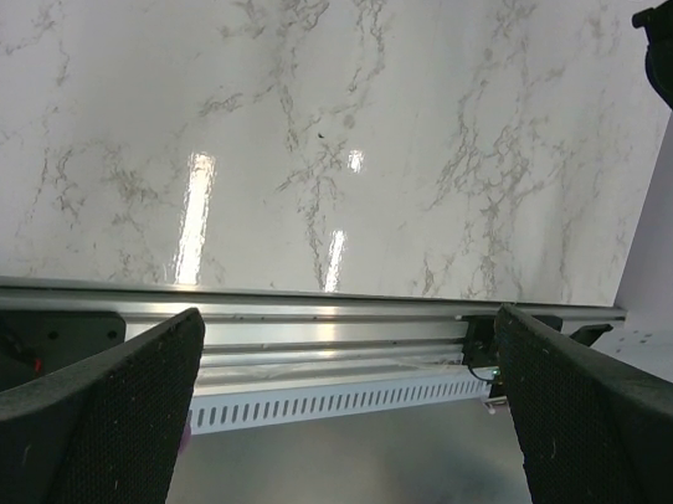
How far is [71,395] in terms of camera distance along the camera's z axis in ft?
0.280

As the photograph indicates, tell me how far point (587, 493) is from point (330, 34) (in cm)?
41.8

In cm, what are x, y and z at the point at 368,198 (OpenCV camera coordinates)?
(3.2, -5.4, 49.2)

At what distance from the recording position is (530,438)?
118mm

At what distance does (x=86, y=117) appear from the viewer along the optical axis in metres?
0.348

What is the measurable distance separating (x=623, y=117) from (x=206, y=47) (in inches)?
23.95

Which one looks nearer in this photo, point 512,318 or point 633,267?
point 512,318

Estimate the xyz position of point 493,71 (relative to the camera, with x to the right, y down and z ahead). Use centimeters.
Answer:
(17.6, -20.2, 54.0)

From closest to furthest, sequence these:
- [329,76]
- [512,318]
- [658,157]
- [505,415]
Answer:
[512,318]
[329,76]
[505,415]
[658,157]

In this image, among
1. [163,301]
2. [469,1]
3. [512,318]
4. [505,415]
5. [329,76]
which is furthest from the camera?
[505,415]

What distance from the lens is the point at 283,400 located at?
49.2 centimetres

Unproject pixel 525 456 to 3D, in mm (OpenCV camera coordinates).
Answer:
(48, 52, 122)

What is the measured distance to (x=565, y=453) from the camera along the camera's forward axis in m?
0.098

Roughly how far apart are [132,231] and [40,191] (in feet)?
0.220

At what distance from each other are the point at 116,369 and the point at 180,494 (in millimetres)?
423

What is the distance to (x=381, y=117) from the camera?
47.6 cm

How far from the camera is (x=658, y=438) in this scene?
67mm

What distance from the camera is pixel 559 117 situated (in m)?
0.617

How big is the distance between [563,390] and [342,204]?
38.8 centimetres

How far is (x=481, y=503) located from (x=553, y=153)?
1.740 ft

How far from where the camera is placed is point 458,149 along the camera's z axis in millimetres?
539

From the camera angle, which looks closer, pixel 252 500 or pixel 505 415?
pixel 252 500

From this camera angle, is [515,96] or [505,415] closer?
[515,96]
